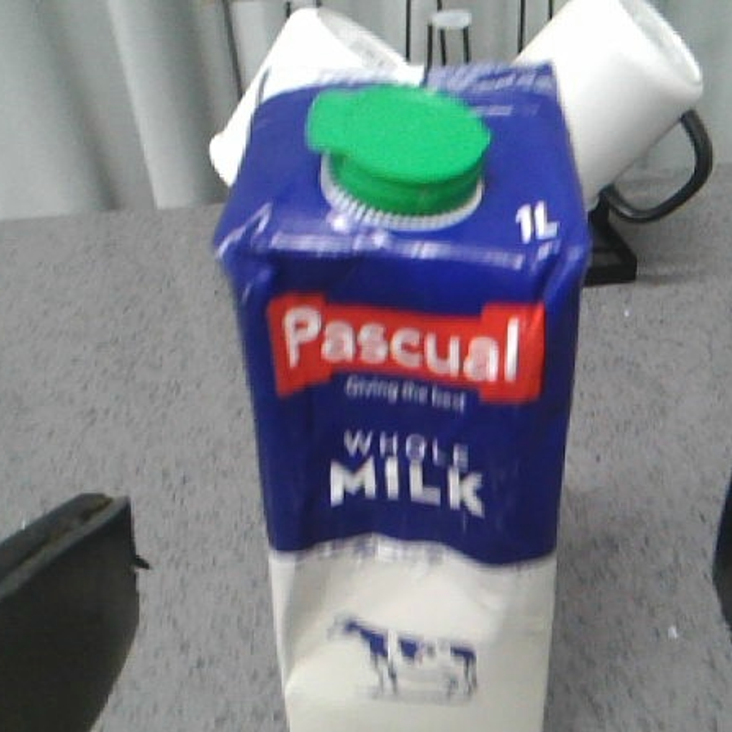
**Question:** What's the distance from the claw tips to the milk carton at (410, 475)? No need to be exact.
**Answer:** 6 centimetres

